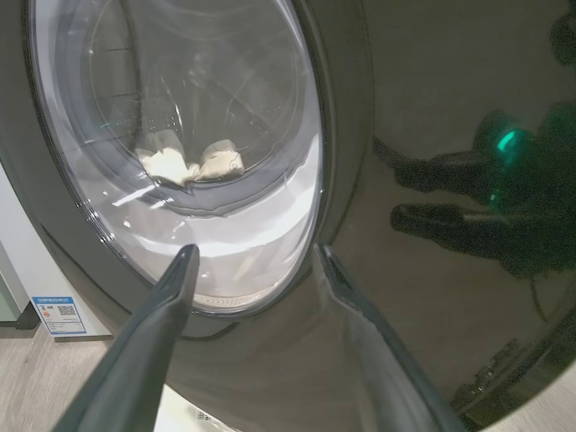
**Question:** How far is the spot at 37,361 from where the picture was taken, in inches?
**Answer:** approximately 21.0 in

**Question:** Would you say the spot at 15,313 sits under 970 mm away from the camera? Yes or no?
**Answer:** yes

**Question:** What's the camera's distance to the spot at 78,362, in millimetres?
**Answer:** approximately 545 mm

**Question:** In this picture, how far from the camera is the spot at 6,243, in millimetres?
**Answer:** approximately 391 mm

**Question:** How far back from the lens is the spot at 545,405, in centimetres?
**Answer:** approximately 63.0 cm

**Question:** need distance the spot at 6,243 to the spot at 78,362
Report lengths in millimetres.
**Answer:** approximately 298 mm

